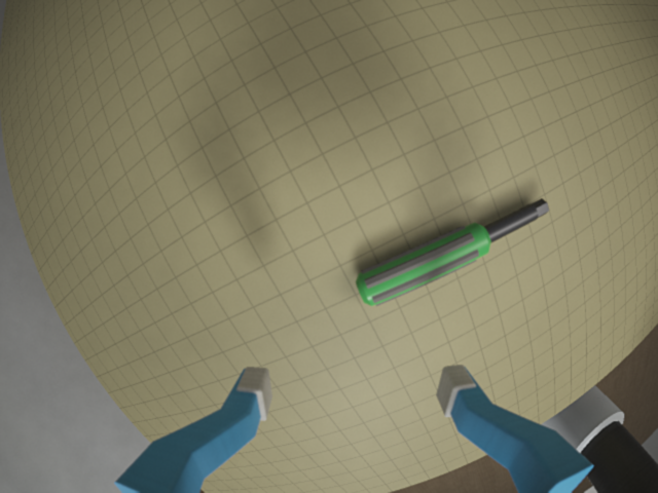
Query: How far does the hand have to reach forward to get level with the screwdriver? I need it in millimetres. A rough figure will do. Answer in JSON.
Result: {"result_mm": 37}
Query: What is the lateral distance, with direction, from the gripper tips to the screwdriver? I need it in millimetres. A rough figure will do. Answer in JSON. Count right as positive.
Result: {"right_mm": 42}
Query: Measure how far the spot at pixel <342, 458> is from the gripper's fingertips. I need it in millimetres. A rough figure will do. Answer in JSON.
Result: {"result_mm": 141}
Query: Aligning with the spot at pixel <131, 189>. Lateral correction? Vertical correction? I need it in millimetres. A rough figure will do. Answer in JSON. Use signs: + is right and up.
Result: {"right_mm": -140, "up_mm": 82}
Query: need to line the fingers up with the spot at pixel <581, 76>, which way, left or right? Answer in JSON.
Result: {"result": "right"}
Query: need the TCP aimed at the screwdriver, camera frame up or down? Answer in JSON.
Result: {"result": "up"}
